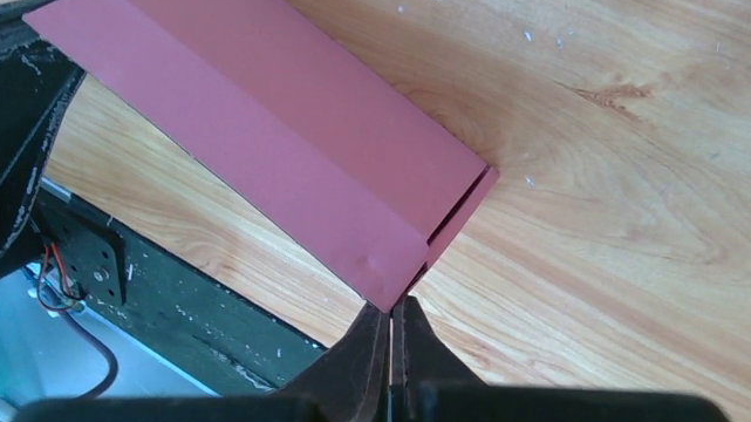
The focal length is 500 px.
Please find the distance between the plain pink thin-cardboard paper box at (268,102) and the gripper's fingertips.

about 66 millimetres

